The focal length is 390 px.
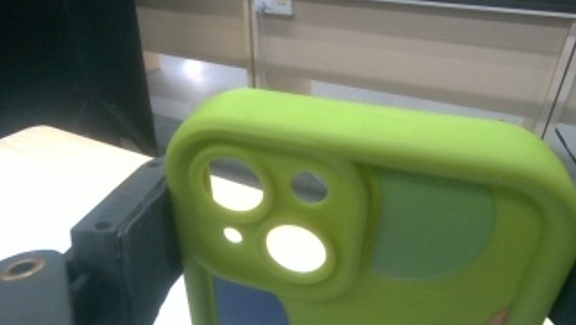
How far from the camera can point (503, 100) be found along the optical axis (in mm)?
1365

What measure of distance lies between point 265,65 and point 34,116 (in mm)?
915

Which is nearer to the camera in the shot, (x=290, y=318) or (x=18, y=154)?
(x=290, y=318)

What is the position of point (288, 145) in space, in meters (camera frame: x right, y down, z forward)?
(0.000, -0.003, 0.070)

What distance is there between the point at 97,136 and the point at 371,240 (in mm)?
1680

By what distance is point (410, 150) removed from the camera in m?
0.07

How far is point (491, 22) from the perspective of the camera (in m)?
1.25

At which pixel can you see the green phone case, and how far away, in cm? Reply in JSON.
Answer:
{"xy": [372, 236], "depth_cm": 7.5}

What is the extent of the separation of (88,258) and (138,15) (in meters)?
2.12

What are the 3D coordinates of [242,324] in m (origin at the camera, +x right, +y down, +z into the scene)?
(-0.011, 0.038, 0.094)

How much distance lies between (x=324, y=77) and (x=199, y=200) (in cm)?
162.1

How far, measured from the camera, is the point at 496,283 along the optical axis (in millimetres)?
72

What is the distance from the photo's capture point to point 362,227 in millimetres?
73

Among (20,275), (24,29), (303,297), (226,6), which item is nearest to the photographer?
(20,275)

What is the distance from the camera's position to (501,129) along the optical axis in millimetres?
70

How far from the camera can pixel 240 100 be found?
78 millimetres

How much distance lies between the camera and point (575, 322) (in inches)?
2.85

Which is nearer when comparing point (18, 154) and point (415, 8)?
point (18, 154)
